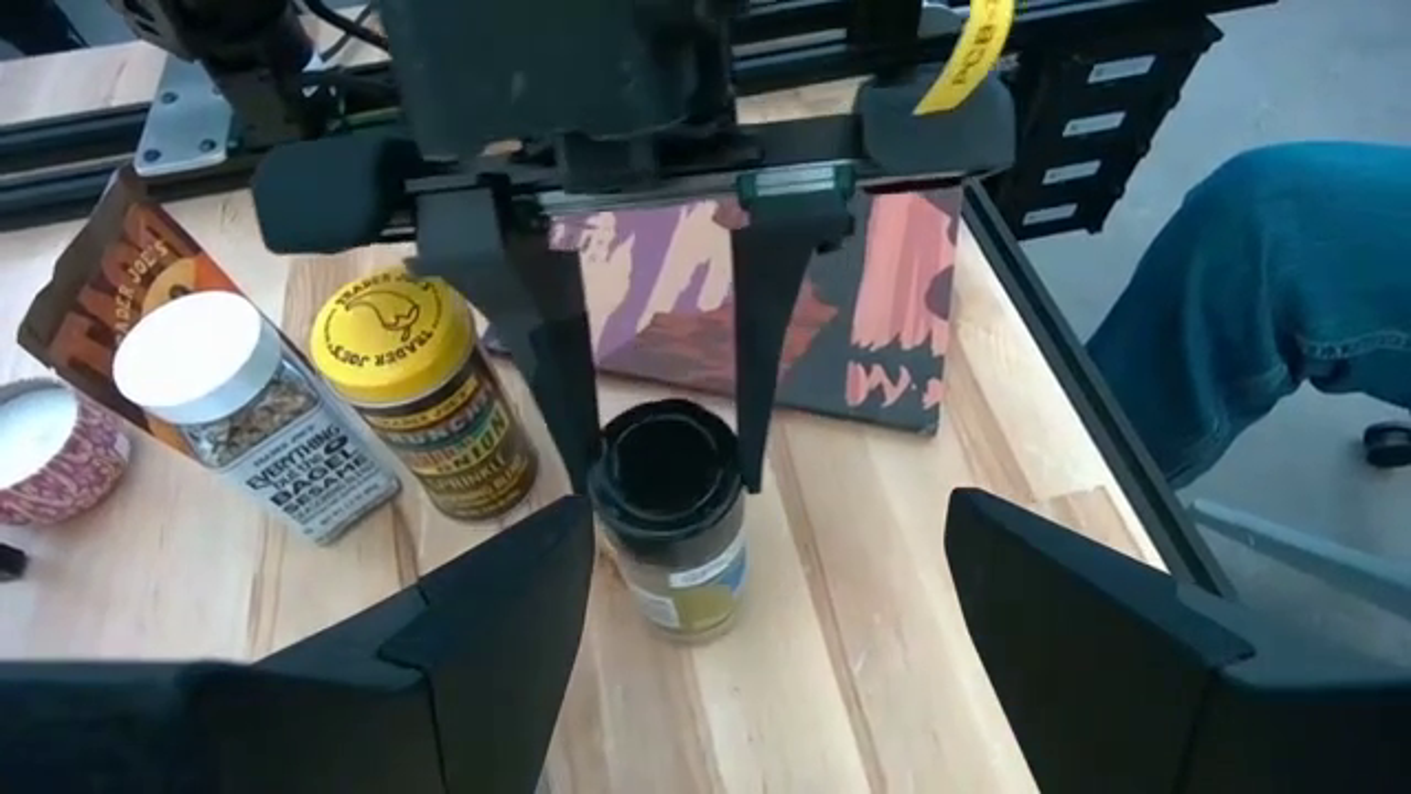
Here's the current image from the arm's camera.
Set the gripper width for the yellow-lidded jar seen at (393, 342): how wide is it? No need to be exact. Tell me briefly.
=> Approximately 44 mm.
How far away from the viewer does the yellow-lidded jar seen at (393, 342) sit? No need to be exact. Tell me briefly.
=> Roughly 221 mm.
